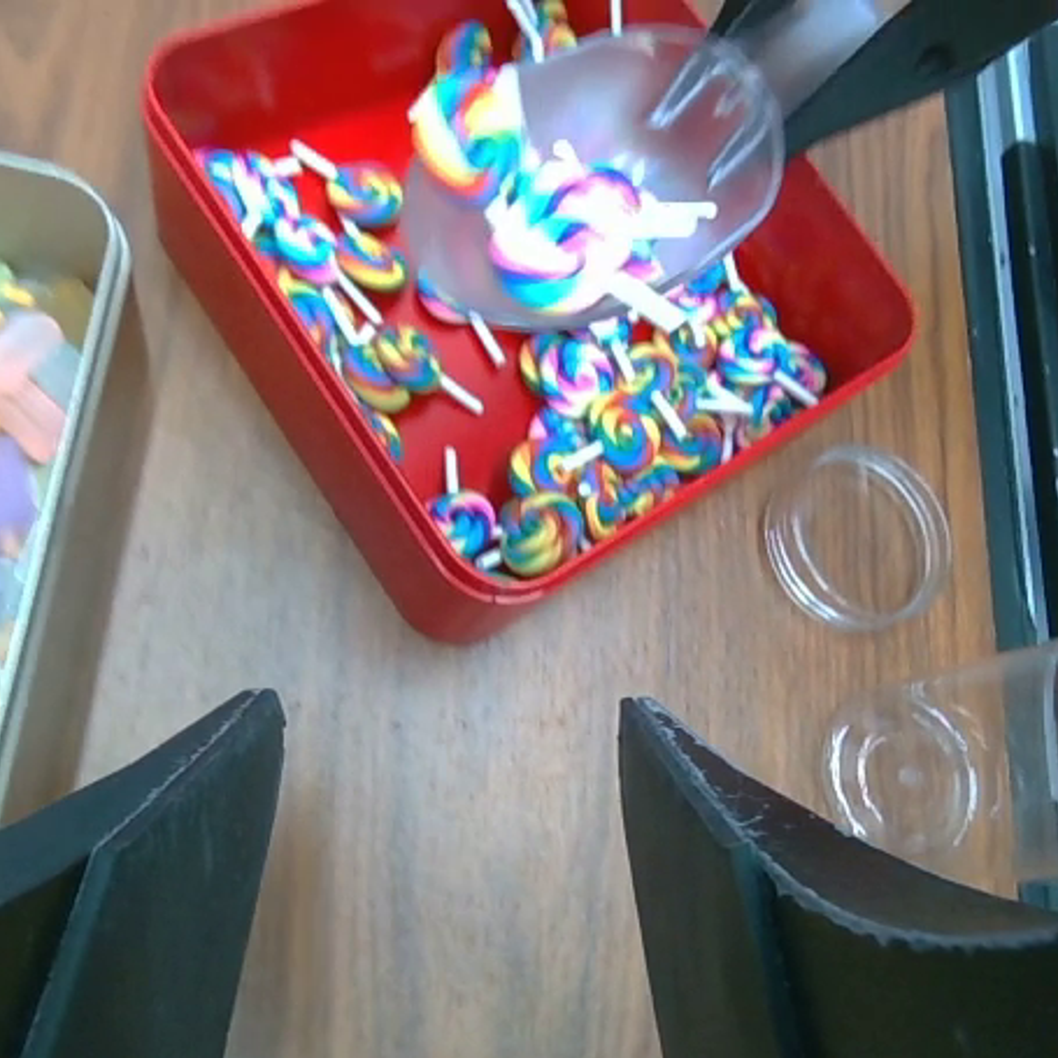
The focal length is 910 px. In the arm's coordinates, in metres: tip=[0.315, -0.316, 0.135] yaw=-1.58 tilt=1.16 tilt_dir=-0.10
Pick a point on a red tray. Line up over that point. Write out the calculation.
Red tray: pixel (331, 70)
Going straight down, the gripper lands at: (376, 777)
Error right in the picture: about -0.026 m
Error up in the picture: about 0.224 m
Picture right, in the arm's axes = (cos(yaw), sin(yaw)) = (cos(-1.58), sin(-1.58)) = (-0.009, -1.000)
Picture up, in the arm's axes = (-sin(yaw), cos(yaw)) = (1.000, -0.009)
Move = error right * picture right + error up * picture up = -0.026 * (-0.009, -1.000) + 0.224 * (1.000, -0.009) = (0.224, 0.024) m
Goal = tip + move = (0.315, -0.316) + (0.224, 0.024) = (0.539, -0.292) m
Distance to move = sqrt(0.224^2 + 0.024^2) = 0.225 m
Lined up before moving (within 0.02 m)? 0.225 >= 0.02, so no
